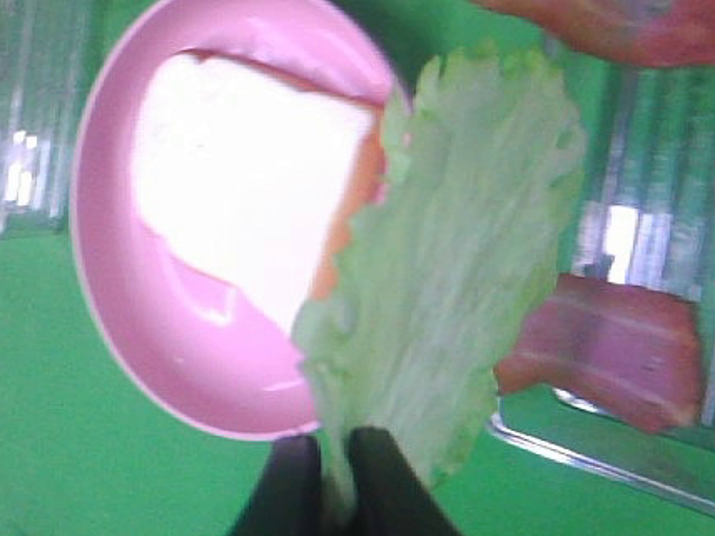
Find the distance between point (685, 62) and the camera.
Answer: around 291 millimetres
How far off is point (281, 288) from whoever took this picture?
Answer: around 358 millimetres
distance from camera to point (276, 171)?
Answer: around 356 millimetres
Find the distance between point (588, 42) and point (276, 171).
Answer: around 136 millimetres
distance camera point (351, 207)
Answer: around 346 millimetres
what is distance of point (189, 326) to the camera
Answer: around 416 millimetres
Give me the range from the camera to point (625, 112).
Answer: around 308 millimetres
